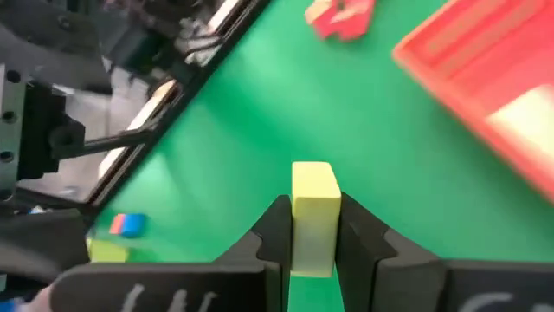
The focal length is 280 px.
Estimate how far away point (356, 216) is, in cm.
8.2
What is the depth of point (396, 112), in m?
0.237
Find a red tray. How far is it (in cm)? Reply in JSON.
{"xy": [476, 53], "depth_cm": 20.4}
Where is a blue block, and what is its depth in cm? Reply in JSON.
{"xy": [135, 219], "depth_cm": 43.2}
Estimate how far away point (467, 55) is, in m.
0.205
